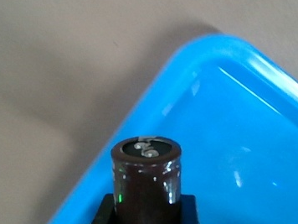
Question: 100mm — is the spot at [253, 5] closer than that to the camera?
Options: No | Yes
Answer: No

Question: Which is the closer of the two, the spot at [275, 139] or the capacitor at [145, 207]?
Options: the capacitor at [145, 207] | the spot at [275, 139]
Answer: the capacitor at [145, 207]

Question: Which is closer: the spot at [239, 19], the spot at [118, 175]?
Options: the spot at [118, 175] | the spot at [239, 19]
Answer: the spot at [118, 175]

Question: Tell me the distance from the viewpoint to the spot at [239, 85].
Options: 461mm | 232mm
Answer: 232mm

Question: distance from the spot at [118, 175] to the capacitor at [145, 207] in millimeters? No need to be exact.
Answer: 18mm

Question: How far does the camera sit from the spot at [9, 112]?
Options: 115mm | 249mm | 53mm | 538mm
Answer: 249mm

Question: What distance is the spot at [202, 149] from the camera at?
Options: 248mm | 519mm
Answer: 248mm

Question: need distance the spot at [239, 19] to the spot at [253, 5]
(Unit: millimeters) No need to be exact.
Answer: 13mm

